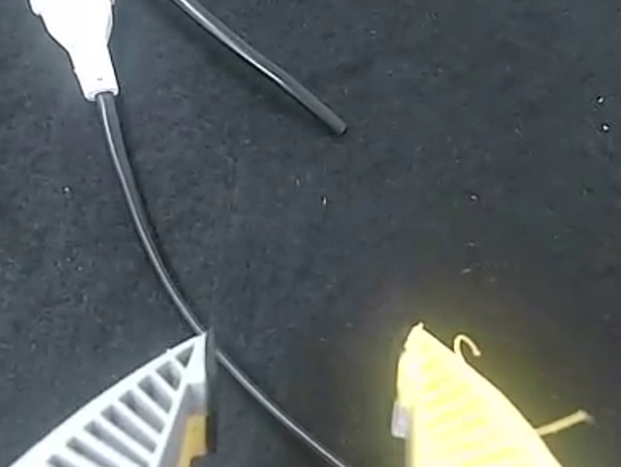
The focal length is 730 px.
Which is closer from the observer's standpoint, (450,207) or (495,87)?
(450,207)

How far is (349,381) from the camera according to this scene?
182mm

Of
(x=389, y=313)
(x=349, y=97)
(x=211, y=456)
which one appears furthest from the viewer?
(x=349, y=97)

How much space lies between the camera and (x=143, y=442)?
10.2 centimetres

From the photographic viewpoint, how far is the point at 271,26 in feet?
0.737

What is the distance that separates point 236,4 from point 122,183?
73 millimetres

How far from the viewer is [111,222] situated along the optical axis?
18.7cm

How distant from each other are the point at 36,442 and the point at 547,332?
0.132m

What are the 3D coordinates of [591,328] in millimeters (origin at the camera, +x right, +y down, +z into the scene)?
(77, 26, 202)

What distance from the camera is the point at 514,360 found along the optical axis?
0.193 m

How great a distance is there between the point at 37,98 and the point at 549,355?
6.06 inches

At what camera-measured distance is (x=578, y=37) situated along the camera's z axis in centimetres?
24.5

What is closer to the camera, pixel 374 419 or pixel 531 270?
pixel 374 419

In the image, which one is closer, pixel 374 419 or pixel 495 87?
pixel 374 419

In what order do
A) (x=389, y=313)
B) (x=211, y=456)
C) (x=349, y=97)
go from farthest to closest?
(x=349, y=97), (x=389, y=313), (x=211, y=456)

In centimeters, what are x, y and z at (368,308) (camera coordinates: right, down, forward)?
(1.5, 2.0, 19.2)

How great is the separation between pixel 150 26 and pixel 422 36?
3.34 inches

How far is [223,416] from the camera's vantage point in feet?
0.568

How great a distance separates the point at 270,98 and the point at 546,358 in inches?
4.14

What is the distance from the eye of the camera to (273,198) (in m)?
0.200

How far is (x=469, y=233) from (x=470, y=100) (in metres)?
0.046

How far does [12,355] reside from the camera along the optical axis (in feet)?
0.556

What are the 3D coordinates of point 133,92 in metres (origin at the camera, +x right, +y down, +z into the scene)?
(-0.050, -0.040, 0.205)
